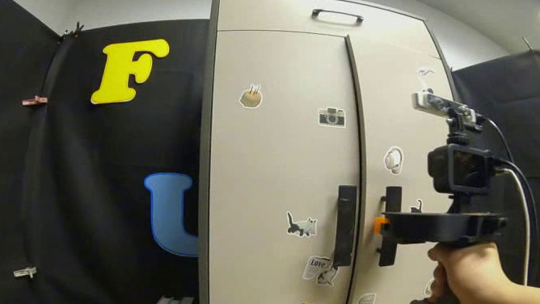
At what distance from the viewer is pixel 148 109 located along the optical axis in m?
0.835

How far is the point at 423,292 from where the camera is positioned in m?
0.411

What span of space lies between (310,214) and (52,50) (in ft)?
3.844

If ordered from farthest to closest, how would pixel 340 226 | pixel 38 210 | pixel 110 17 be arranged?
pixel 110 17 → pixel 38 210 → pixel 340 226

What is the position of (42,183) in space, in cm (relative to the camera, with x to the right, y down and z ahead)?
(-80.0, 8.9, 66.4)

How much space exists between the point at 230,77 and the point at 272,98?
0.279 feet

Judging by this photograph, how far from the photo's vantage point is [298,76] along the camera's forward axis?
463mm

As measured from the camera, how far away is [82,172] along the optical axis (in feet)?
2.381

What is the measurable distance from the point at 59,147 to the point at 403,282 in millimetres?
1101

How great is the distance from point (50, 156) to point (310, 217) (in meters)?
0.896

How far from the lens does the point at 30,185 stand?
0.627 meters

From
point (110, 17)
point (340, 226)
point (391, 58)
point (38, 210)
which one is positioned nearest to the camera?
point (340, 226)

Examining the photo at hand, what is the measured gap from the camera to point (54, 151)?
70.0cm

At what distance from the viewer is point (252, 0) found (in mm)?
498

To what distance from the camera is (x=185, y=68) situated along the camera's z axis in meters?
0.896

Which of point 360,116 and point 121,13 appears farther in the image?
point 121,13

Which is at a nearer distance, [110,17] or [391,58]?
[391,58]

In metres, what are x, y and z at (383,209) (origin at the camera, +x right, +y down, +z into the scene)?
(0.209, 0.109, 0.436)

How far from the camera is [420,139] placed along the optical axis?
463 mm

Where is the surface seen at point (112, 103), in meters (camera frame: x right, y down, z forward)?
(-0.549, -0.220, 0.805)

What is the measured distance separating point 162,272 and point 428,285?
32.54 inches

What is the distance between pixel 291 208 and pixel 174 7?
3.638 ft
